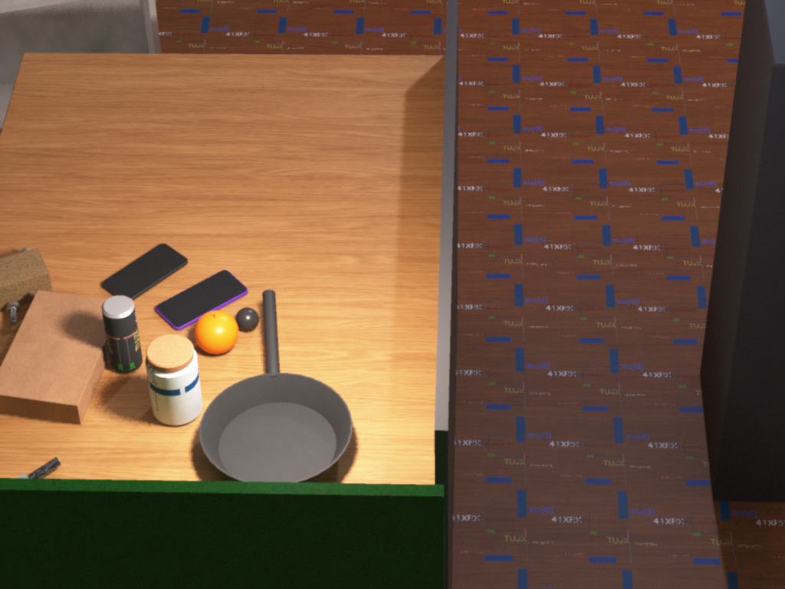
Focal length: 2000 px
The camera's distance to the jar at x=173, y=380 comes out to three hundred eleven centimetres.
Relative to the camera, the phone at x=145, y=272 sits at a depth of three hundred forty-four centimetres.
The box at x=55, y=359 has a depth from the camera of three hundred twenty-four centimetres.
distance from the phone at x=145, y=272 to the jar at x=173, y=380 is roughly thirty-eight centimetres
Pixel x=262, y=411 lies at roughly three hundred twenty centimetres from the camera.
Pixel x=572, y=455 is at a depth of four hundred five centimetres.
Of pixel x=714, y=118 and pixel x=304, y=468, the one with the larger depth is pixel x=714, y=118.
